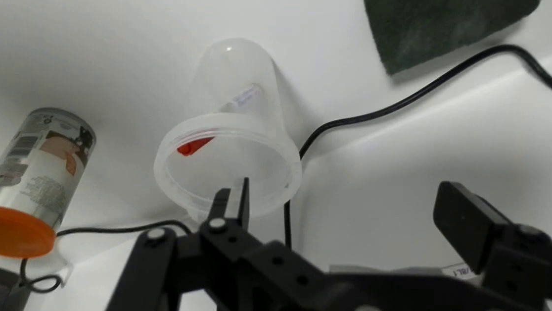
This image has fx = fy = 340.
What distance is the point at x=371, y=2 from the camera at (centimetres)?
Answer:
27.8 centimetres
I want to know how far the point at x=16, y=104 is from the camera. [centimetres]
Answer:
34.8 centimetres
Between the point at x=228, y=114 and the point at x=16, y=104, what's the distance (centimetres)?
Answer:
28.9 centimetres
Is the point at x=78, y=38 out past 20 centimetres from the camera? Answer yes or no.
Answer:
yes
